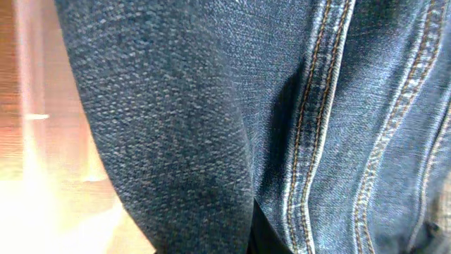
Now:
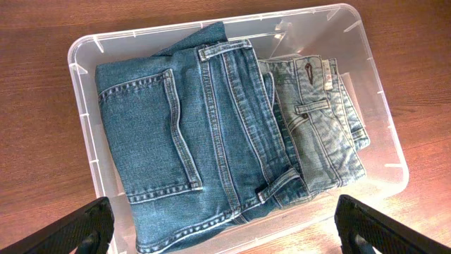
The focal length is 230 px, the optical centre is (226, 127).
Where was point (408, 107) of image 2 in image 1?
out of view
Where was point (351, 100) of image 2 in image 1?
out of view
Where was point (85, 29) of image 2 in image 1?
out of view
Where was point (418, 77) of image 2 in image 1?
out of view
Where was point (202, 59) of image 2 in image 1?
out of view
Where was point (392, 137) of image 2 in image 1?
out of view
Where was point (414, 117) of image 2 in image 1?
out of view
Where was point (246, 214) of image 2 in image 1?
out of view
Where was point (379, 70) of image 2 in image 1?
out of view
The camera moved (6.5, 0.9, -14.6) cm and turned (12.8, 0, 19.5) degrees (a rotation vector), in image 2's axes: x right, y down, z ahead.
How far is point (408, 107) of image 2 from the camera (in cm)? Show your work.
Same point in image 1: out of view, so can't triangulate
Estimated depth ≈ 50.4 cm
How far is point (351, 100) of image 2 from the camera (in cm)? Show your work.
Same point in image 1: out of view, so can't triangulate
Estimated depth ≈ 35.4 cm
